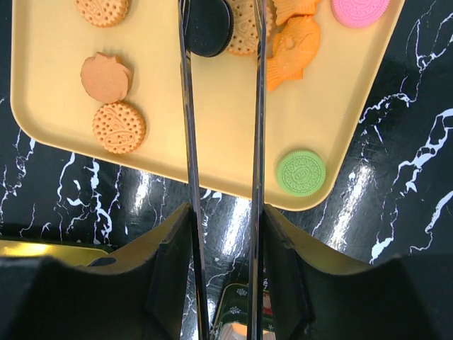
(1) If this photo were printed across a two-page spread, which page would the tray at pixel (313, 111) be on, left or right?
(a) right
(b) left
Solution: (a)
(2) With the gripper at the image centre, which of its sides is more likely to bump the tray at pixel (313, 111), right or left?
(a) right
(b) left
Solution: (a)
